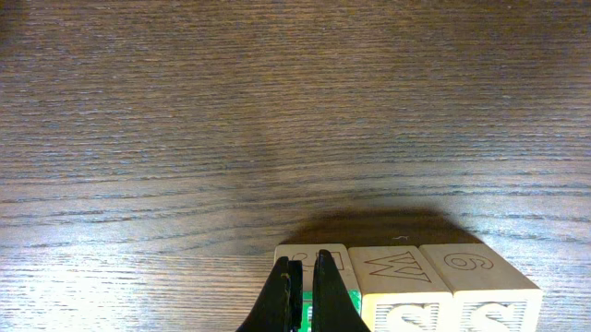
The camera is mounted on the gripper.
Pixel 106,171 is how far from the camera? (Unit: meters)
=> In camera coordinates, pixel 106,171 has a depth of 0.121 metres.
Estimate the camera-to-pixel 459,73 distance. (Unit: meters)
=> Pixel 459,73 is at a depth of 0.112 metres.
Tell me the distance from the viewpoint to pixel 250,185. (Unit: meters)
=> In camera coordinates, pixel 250,185 has a depth of 0.122 metres.
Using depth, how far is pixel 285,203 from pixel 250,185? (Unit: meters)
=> A string stretched from pixel 285,203 to pixel 250,185 would measure 0.016 metres.
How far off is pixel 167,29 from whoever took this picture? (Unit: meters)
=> Pixel 167,29 lies at roughly 0.108 metres from the camera.
